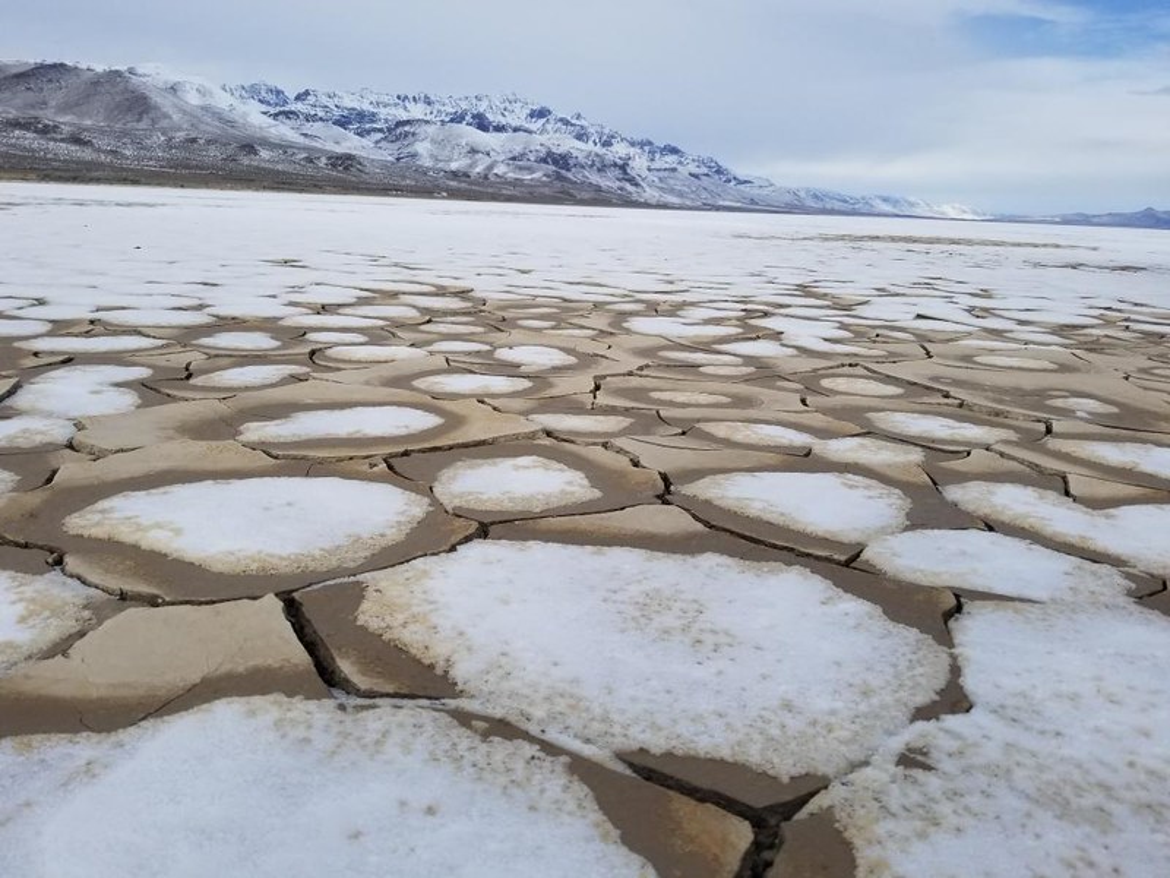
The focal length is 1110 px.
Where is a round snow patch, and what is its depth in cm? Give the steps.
Position in the image: (256, 521)
Endpoints: (63, 524), (429, 509)
Size in pixels = √((429 − 63)² + (524 − 509)²) = 366 px
True size ≈ 58.0 cm
Depth = focal length × true size / size in pixels = 1110 × 58.0 / 366 = 175.9 cm
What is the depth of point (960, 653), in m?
1.457
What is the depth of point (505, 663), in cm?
140.3
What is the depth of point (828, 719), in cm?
132.0
